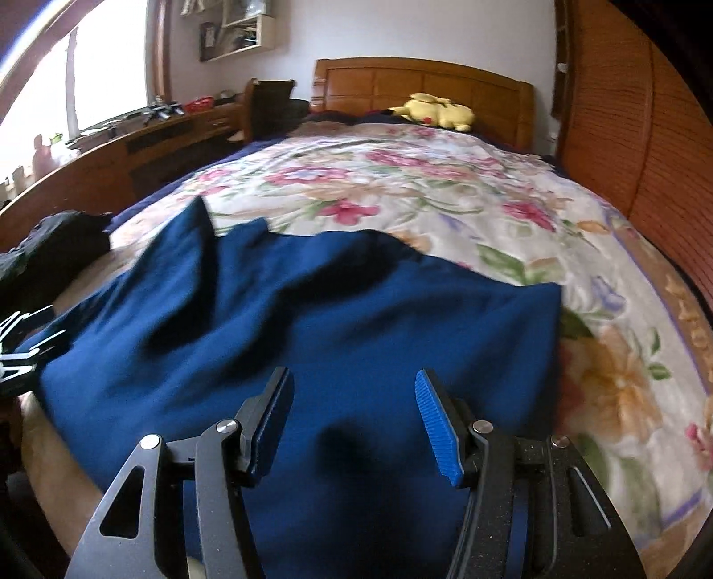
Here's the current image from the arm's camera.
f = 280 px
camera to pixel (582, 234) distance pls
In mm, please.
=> 427 millimetres
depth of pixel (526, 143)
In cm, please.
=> 117.4 centimetres
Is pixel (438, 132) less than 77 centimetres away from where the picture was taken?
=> nope
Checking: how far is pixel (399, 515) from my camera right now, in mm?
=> 101 millimetres
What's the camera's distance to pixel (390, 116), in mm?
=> 1152 millimetres
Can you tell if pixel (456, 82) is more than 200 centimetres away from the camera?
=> nope
